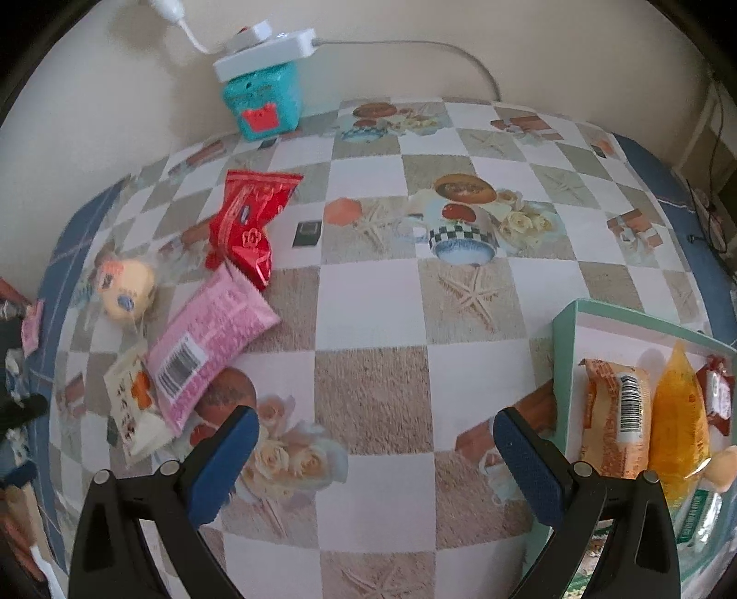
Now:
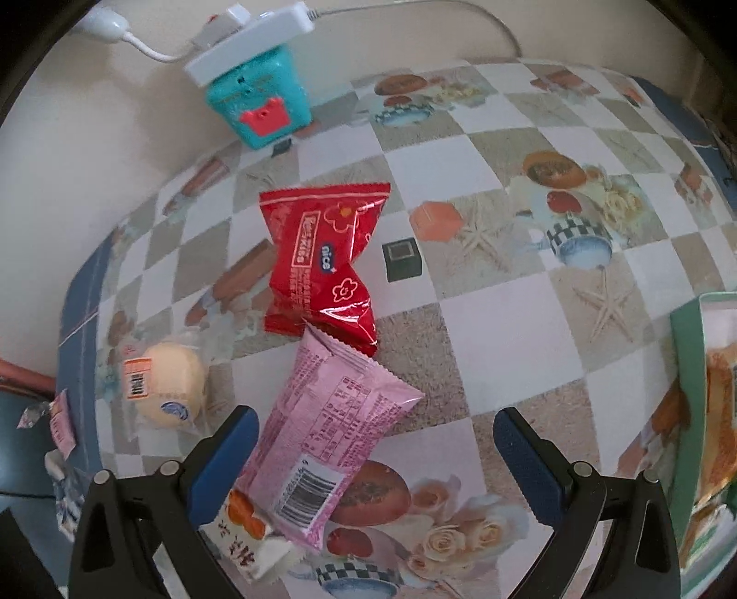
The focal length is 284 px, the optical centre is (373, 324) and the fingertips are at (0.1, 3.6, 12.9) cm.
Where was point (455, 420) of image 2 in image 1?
[303, 350]
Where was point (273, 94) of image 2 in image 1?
[270, 101]
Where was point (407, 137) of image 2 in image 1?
[354, 151]
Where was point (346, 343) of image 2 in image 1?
[244, 275]
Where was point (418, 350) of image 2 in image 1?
[294, 295]
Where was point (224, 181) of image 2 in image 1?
[218, 160]
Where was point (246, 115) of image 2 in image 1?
[247, 112]
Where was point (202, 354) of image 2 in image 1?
[158, 273]
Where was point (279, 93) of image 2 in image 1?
[274, 101]
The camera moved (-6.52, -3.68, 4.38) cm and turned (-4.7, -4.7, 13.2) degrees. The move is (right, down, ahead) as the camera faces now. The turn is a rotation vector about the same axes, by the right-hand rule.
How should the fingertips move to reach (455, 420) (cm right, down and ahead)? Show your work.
Same point in image 1: (303, 350)
Lens distortion: small
Corrected for the turn = (303, 350) rotated by (4.7, 4.7, -13.2) degrees = (332, 339)
Shift in x = 332 - 455 = -123 px
Pixels from centre = 332 - 373 = -41 px
Depth = (focal length × move right - pixels from centre × move ahead) / shift = (284 × (-6.52) - (-41) × 4.38) / (-123) = (-1851.68 - (-179.58)) / (-123) = -1672.1 / (-123) = 13.6 cm
Right of the camera ≈ 4.2 cm
Down from the camera ≈ 4.9 cm
From the fingertips = (right, down, depth) - fingertips = (4.2, 4.9, 13.6) - (0.1, 3.6, 12.9) = (4.1, 1.3, 0.7) cm
Between the fingers? maybe
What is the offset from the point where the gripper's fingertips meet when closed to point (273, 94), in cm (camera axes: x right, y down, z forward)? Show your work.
Same point in image 1: (270, 101)
Lens distortion: too large to triangulate
Depth by eye ≈ 16.9 cm
Right of the camera ≈ -8.4 cm
Down from the camera ≈ -19.4 cm
From the fingertips = (right, down, depth) - fingertips = (-8.4, -19.4, 16.9) - (0.1, 3.6, 12.9) = (-8.5, -23.0, 4.0) cm
Between the fingers? no
